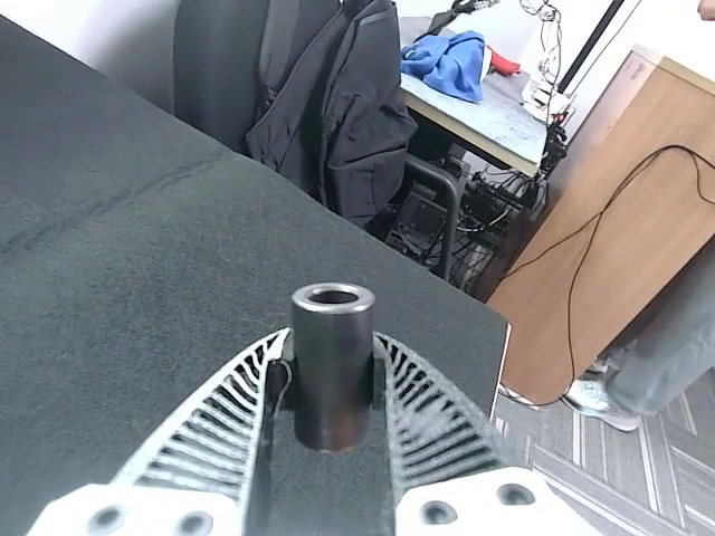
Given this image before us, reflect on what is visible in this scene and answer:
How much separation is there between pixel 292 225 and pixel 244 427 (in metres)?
0.342

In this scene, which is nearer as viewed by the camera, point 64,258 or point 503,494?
point 503,494

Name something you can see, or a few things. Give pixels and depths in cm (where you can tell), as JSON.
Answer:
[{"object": "dark sleeve", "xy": [331, 364], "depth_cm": 11.6}, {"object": "dark bag", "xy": [324, 101]}]

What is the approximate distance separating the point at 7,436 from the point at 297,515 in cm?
13.3

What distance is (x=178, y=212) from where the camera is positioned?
0.379 metres

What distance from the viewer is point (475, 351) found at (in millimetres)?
398

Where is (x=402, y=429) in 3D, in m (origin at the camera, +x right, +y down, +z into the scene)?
(0.006, 0.031, 0.097)

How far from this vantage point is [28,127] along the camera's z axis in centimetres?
38.3

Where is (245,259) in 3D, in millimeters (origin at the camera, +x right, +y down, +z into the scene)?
(-91, -6, 368)

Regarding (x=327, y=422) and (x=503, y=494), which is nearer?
(x=503, y=494)

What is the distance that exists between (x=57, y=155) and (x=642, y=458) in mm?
1649

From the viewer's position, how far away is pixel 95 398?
24.6 cm

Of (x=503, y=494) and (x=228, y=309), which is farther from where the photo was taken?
(x=228, y=309)

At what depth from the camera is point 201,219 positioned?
1.262 feet

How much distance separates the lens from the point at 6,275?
278 mm

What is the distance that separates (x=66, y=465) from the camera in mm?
218

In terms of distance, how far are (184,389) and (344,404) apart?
7.00 inches

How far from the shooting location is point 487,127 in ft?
3.493
